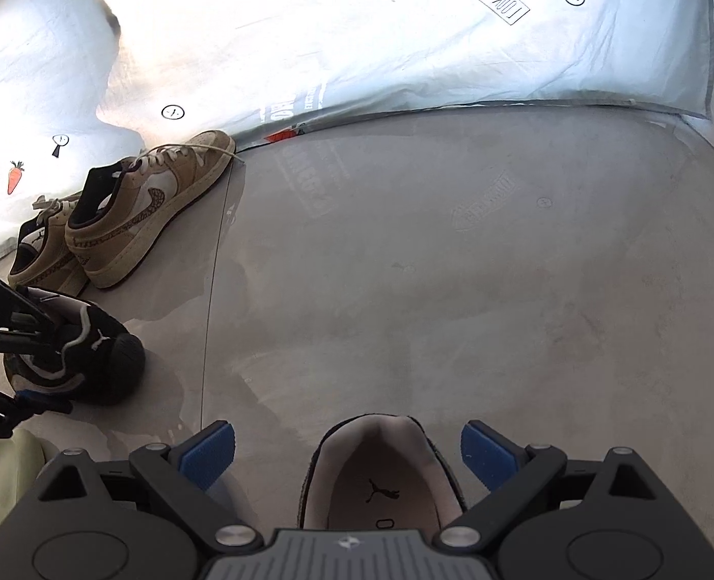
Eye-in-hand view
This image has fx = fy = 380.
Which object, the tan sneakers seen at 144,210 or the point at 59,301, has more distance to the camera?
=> the tan sneakers seen at 144,210
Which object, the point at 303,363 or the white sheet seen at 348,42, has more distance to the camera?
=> the white sheet seen at 348,42
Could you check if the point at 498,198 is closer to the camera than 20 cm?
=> no
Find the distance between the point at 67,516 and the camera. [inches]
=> 1.8 in
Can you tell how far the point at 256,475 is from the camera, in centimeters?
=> 21.4 cm
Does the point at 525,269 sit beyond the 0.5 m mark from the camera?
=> no
